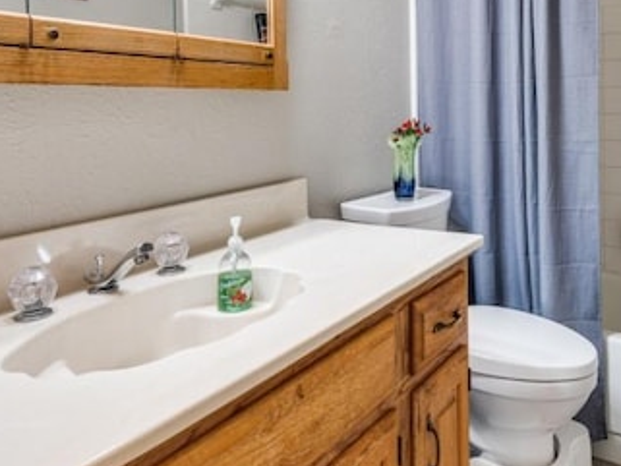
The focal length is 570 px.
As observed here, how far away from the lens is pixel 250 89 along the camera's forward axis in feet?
4.48

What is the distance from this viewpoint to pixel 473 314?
1.76 meters

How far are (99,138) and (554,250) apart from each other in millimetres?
1339

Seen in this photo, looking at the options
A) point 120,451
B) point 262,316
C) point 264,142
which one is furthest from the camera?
point 264,142

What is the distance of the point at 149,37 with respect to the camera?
112cm

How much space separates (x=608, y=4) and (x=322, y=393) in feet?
7.21

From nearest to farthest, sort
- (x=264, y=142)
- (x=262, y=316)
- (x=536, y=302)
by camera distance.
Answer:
1. (x=262, y=316)
2. (x=264, y=142)
3. (x=536, y=302)

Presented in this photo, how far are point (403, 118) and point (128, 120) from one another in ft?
3.40

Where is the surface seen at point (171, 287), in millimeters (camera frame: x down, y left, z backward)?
(84, 231, -1100)

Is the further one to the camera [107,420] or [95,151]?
[95,151]

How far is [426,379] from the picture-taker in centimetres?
114

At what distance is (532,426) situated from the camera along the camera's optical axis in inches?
58.9

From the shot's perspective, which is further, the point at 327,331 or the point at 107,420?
the point at 327,331

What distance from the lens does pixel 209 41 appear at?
1.23 m

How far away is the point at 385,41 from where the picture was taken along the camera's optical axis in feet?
5.98

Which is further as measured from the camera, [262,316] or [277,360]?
[262,316]

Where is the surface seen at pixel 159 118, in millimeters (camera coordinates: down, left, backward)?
(-242, 297, -1227)

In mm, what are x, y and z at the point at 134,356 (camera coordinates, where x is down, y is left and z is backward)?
(190, 272, -1052)

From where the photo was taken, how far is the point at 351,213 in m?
1.63

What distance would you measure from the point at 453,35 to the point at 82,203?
1290 mm

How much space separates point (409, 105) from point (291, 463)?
4.62 feet

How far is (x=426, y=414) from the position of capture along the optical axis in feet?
3.74

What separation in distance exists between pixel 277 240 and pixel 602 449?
137 centimetres
